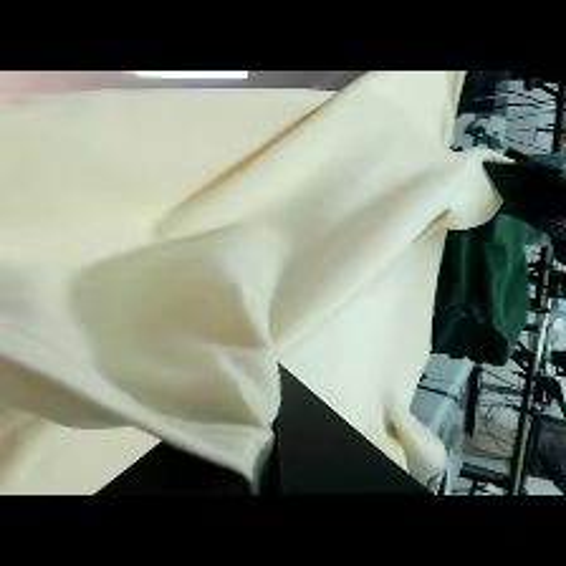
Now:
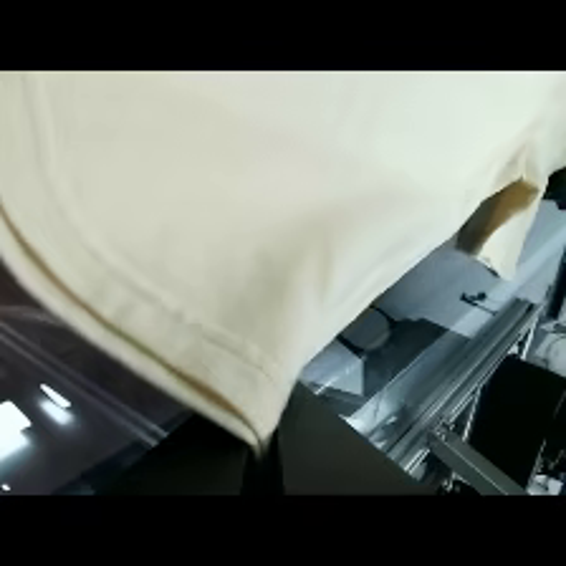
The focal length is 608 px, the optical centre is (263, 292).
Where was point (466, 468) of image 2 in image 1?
out of view
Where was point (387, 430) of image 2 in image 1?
out of view
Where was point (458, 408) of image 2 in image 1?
out of view
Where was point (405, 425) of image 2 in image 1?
out of view
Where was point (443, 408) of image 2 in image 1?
out of view
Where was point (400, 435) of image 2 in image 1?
out of view
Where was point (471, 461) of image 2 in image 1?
out of view
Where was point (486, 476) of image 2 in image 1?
out of view
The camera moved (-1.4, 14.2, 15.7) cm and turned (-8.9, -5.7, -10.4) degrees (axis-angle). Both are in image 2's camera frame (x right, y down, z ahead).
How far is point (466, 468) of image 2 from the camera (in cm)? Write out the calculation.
Match in image 1: out of view, so can't triangulate
Depth by eye ~ 50.3 cm
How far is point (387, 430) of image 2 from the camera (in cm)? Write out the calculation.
Match in image 1: out of view, so can't triangulate
Depth by eye ~ 48.8 cm
